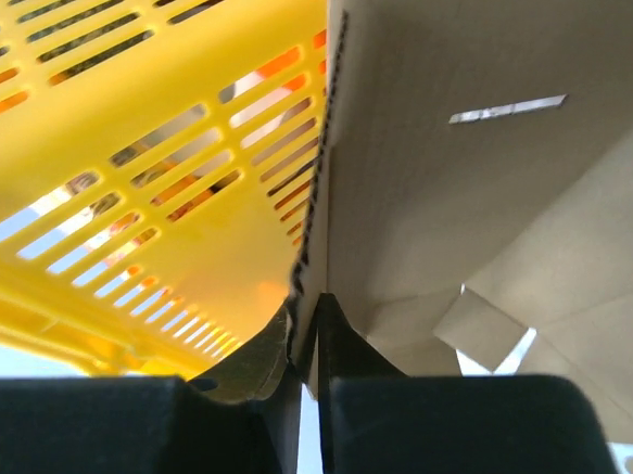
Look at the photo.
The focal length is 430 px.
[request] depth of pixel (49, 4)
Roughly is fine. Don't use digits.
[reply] Eighteen centimetres.
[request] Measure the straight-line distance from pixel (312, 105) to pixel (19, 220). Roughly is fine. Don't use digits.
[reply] Fourteen centimetres.
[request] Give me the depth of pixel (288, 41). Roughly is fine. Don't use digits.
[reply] Eighteen centimetres.
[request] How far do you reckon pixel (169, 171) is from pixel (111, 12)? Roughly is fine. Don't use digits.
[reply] Seven centimetres.
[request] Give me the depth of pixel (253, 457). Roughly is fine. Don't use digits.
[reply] Six centimetres.
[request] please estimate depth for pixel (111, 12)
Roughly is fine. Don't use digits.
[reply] Eighteen centimetres.
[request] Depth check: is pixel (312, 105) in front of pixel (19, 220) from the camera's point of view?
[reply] No.
